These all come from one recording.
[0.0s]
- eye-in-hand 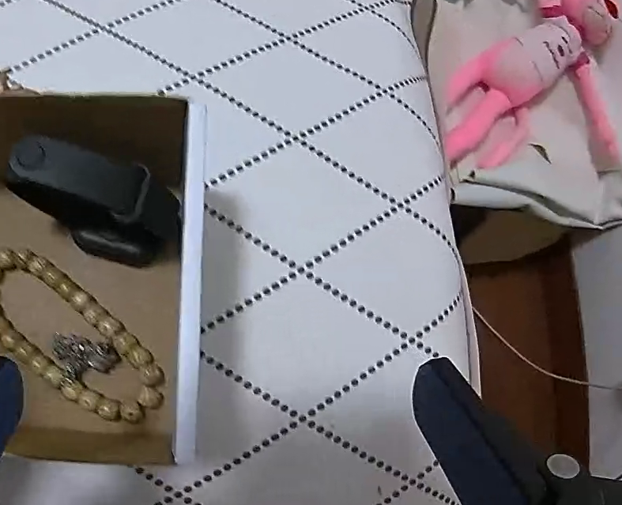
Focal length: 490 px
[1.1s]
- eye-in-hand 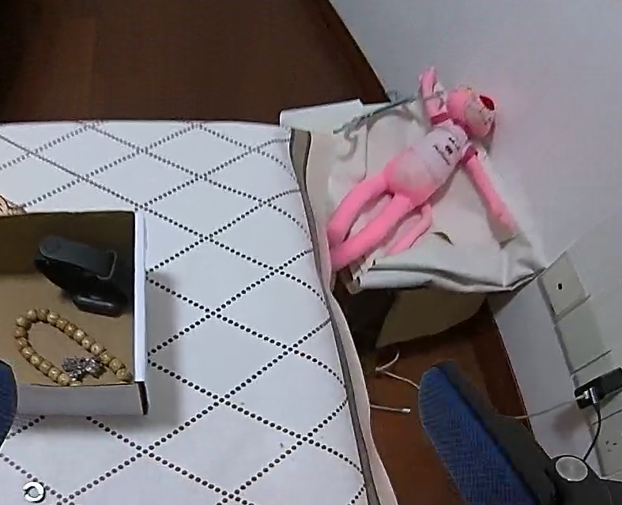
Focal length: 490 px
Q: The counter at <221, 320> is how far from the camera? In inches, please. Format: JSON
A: {"estimate_in": 13.9}
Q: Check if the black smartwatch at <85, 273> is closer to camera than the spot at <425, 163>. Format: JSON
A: {"estimate": true}
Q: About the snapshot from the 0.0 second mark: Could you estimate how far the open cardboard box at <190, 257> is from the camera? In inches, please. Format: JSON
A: {"estimate_in": 5.6}
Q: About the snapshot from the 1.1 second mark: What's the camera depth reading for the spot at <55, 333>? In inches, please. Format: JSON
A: {"estimate_in": 12.2}
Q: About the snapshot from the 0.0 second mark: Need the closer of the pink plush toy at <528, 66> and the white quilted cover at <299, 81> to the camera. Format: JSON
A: {"estimate": "white quilted cover"}
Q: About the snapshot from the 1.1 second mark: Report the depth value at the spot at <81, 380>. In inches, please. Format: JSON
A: {"estimate_in": 11.6}
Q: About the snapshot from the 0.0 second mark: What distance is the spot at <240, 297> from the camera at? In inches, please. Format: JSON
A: {"estimate_in": 8.5}
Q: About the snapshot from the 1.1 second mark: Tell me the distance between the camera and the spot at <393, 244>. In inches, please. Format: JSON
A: {"estimate_in": 29.3}
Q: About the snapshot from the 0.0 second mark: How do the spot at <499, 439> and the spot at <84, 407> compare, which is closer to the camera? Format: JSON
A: {"estimate": "spot at <499, 439>"}
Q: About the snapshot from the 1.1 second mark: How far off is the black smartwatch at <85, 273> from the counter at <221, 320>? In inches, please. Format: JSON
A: {"estimate_in": 4.2}
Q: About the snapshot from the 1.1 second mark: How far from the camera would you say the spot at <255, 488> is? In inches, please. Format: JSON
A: {"estimate_in": 11.5}
